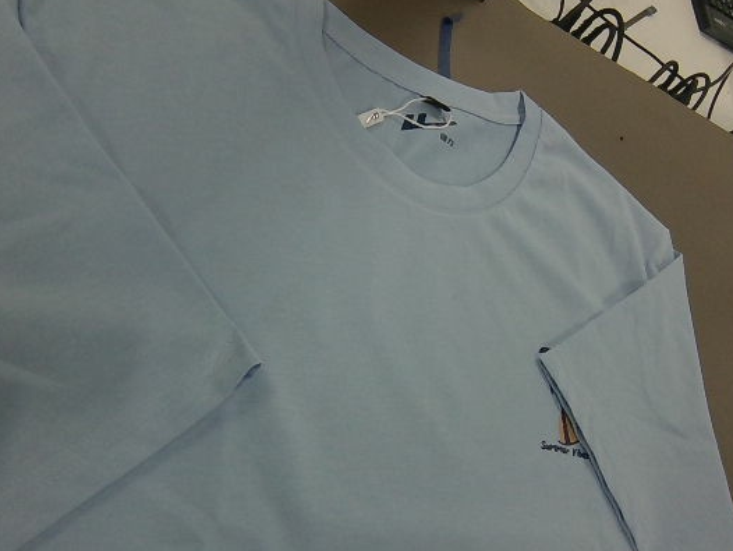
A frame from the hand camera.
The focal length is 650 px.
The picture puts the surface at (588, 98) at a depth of 51.8 centimeters.
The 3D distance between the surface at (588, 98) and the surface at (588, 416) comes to 26.0 centimeters.
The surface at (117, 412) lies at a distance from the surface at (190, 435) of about 3.0 centimeters.
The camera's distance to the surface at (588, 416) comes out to 39.7 centimeters.
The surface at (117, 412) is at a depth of 25.0 centimeters.
